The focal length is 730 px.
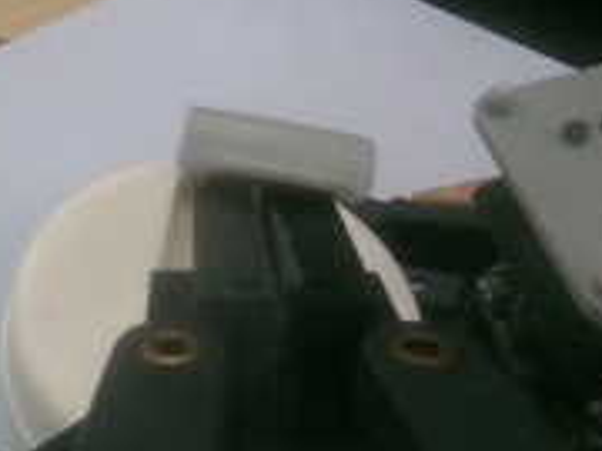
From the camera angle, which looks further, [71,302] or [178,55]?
[178,55]

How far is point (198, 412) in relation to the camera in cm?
6.4

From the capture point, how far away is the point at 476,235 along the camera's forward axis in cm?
19.7

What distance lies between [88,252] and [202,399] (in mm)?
78

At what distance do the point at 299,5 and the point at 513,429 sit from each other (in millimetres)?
433

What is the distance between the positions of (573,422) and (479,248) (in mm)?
56

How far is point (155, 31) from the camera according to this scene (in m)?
0.406

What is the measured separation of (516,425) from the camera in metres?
0.065

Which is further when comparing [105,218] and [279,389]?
[105,218]

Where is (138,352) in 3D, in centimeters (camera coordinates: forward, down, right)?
(7.1, 1.3, -1.6)

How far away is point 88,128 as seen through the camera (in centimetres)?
33.3

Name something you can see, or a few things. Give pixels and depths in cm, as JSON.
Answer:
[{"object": "round white lid", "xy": [85, 288], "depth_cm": 13.0}]

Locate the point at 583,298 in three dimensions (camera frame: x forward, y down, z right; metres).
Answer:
(0.119, 0.011, 0.042)

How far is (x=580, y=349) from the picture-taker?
0.144 meters

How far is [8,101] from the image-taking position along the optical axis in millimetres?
331

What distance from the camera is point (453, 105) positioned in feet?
1.391

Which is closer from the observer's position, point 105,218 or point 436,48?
point 105,218

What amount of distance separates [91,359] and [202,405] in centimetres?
6.2
